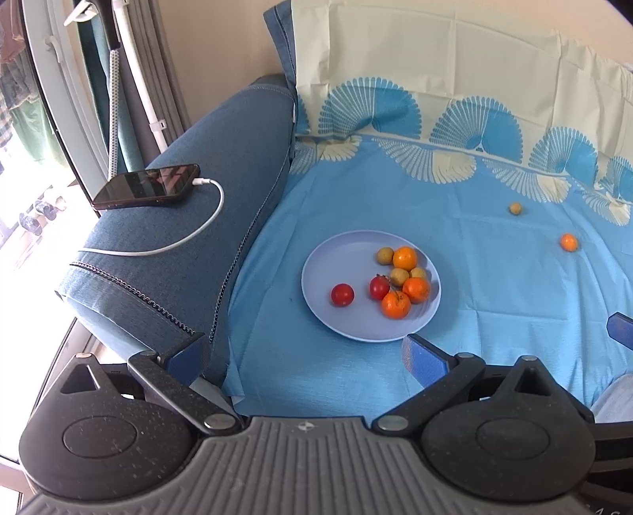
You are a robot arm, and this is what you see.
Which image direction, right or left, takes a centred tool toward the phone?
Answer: left
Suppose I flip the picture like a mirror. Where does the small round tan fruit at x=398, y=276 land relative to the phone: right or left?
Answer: left
